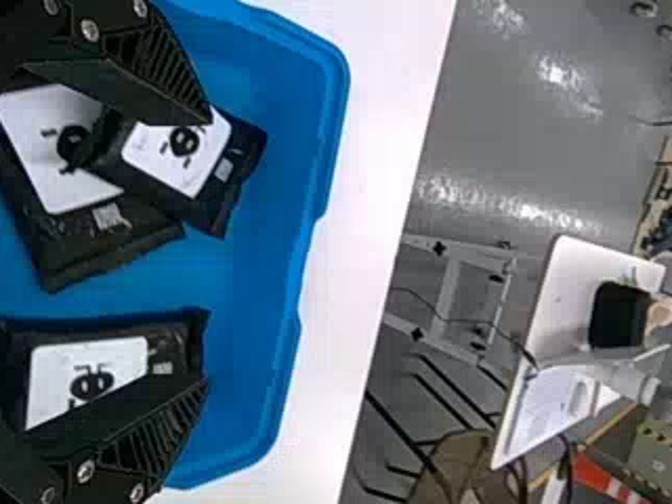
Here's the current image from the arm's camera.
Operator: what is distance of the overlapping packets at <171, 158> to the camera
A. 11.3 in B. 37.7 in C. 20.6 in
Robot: A
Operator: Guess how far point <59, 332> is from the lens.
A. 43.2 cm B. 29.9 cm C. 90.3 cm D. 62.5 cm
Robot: B
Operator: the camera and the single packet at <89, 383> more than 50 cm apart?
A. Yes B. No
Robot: B
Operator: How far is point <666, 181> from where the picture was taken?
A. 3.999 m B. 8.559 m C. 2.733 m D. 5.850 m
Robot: A
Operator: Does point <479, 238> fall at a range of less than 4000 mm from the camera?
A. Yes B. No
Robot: A
